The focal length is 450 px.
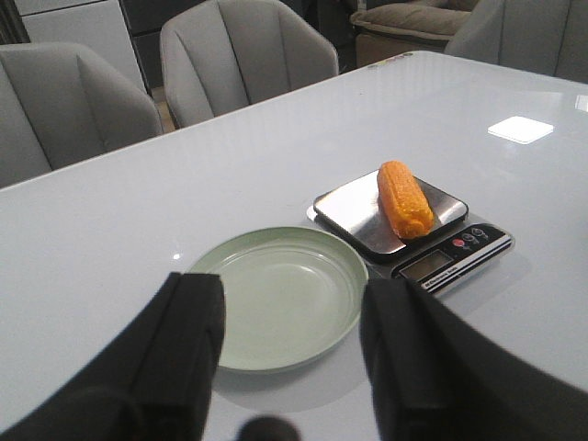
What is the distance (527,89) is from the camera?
853mm

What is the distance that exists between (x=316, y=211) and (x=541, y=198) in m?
0.283

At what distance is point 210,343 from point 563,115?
2.668ft

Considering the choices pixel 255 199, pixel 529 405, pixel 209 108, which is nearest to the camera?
pixel 529 405

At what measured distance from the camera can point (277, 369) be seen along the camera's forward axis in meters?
0.375

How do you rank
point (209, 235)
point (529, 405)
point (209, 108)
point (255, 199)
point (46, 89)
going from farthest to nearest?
point (209, 108)
point (46, 89)
point (255, 199)
point (209, 235)
point (529, 405)

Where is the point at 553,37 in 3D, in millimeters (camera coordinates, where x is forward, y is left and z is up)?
(1110, -632, 398)

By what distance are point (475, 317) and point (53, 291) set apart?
1.539ft

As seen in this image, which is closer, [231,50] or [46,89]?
[46,89]

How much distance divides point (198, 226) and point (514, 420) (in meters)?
0.573

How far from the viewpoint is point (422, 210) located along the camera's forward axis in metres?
0.456

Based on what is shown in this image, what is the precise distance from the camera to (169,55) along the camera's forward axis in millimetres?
1127

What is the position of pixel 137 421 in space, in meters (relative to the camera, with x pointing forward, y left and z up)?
(0.072, 0.025, -0.035)

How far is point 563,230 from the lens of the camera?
0.513 metres

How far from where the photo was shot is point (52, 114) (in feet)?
3.428

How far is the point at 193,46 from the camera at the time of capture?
116.9cm

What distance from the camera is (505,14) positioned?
42.27 inches

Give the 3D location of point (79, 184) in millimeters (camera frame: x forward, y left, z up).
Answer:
(766, 364, 27)

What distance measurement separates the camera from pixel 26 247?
0.625 metres

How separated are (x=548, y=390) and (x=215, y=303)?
0.065m

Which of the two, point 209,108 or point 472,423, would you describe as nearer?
point 472,423

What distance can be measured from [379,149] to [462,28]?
1.795 ft

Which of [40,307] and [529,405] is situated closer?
[529,405]
